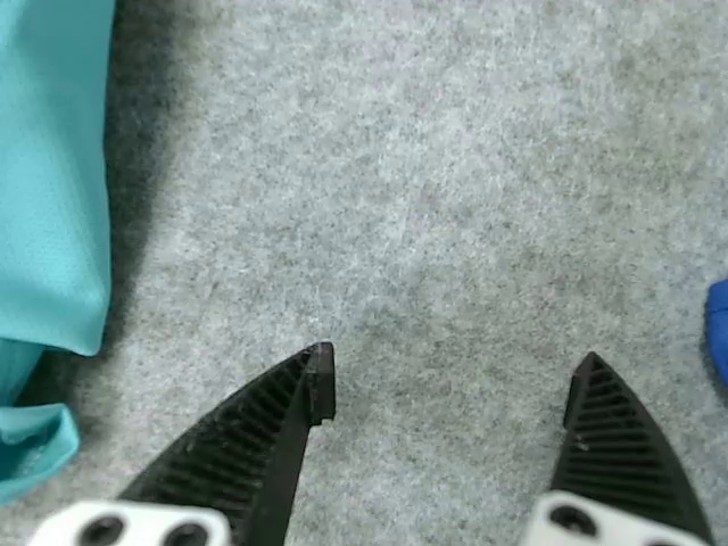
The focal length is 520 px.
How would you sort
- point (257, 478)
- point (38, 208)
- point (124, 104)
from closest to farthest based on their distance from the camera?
point (257, 478), point (38, 208), point (124, 104)

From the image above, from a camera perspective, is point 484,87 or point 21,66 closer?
point 21,66

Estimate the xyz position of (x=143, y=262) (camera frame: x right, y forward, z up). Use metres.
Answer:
(-0.056, 0.140, 0.002)

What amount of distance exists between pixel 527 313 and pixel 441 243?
3.1 cm

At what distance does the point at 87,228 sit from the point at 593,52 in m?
0.139

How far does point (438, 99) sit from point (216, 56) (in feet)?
0.200

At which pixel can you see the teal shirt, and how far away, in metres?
(50, 172), 0.113 metres

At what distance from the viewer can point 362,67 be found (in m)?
0.141

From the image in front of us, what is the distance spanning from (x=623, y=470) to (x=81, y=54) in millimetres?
136

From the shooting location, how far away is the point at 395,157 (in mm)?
141

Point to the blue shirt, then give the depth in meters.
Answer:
[718, 330], 0.138 meters

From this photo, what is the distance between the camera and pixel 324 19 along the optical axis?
140mm

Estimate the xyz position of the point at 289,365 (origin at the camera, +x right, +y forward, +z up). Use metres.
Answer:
(-0.014, 0.116, -0.022)

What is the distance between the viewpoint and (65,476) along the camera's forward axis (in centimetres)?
14.1

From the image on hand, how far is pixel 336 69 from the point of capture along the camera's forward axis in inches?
5.53

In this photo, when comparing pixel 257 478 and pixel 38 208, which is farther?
pixel 38 208

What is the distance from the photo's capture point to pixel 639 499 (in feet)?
0.261

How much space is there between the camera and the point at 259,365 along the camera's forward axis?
0.142 metres

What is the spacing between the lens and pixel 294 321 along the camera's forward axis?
14.2cm
